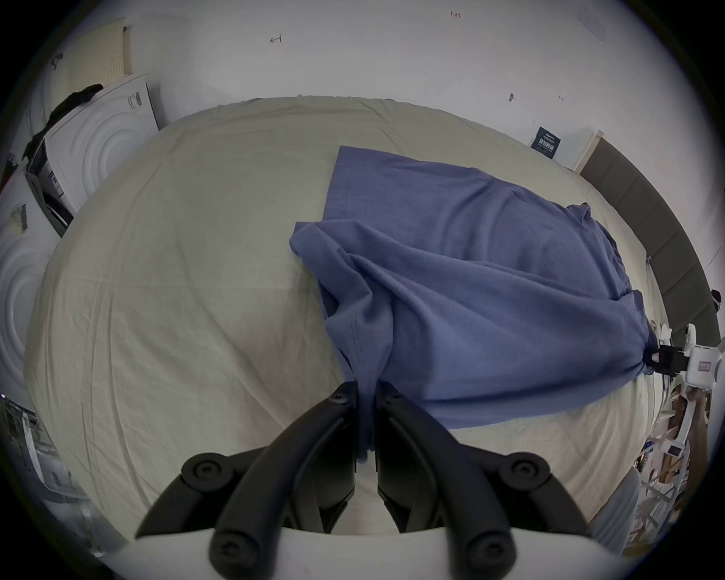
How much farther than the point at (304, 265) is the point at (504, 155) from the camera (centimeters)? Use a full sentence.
Along the optical axis, the point at (504, 155) is offset behind the point at (304, 265) by 22.6 cm.

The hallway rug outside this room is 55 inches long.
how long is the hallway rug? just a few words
55 inches

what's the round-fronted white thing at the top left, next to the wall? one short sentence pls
It looks like a white front-loading washing machine or dryer.

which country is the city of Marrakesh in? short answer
Morocco

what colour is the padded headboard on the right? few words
dark grey

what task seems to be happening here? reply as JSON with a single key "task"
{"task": "folding a piece of fabric on a bed"}

